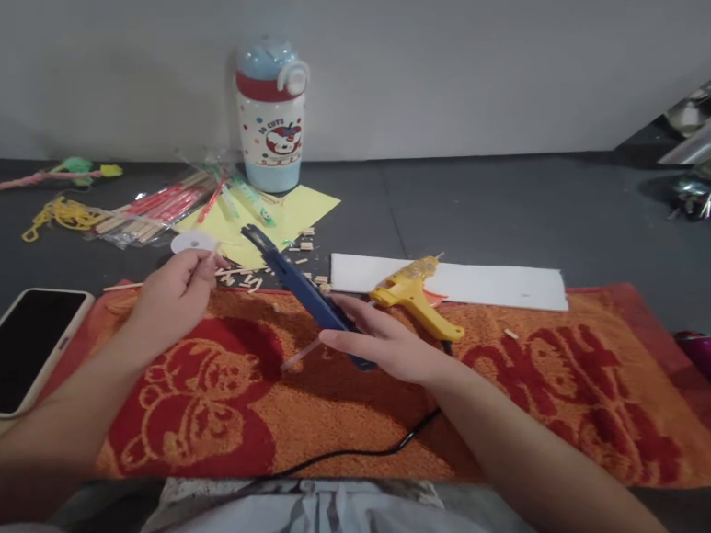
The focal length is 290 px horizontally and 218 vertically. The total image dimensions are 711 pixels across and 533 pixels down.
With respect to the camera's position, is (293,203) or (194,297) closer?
(194,297)

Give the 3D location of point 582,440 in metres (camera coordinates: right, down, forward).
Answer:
(0.205, 0.216, 0.306)

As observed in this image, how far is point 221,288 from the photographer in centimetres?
32.2

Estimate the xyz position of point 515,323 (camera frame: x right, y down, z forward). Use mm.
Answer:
(175, 89, 375)

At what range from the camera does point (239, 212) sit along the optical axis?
393 mm

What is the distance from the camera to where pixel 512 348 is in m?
0.35

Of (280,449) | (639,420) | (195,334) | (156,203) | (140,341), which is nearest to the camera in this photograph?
(140,341)

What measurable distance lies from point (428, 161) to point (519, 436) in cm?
52.0

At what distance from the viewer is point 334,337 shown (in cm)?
21.6

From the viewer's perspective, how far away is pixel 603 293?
429mm

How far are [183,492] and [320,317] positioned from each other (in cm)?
32.7

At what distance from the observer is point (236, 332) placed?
292mm

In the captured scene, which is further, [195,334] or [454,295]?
[454,295]

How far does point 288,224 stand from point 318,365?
25.0 cm

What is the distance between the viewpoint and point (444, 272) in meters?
0.38

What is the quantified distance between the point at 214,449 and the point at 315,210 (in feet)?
1.30

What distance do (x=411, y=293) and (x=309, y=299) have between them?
0.485ft

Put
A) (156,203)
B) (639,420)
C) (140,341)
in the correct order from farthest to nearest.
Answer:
(156,203)
(639,420)
(140,341)

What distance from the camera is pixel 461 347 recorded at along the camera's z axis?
33.8 centimetres

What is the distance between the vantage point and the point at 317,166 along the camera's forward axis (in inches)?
20.44

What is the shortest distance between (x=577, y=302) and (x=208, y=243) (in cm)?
44.7

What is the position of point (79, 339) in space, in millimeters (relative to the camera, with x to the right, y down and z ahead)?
(-292, 101, 244)
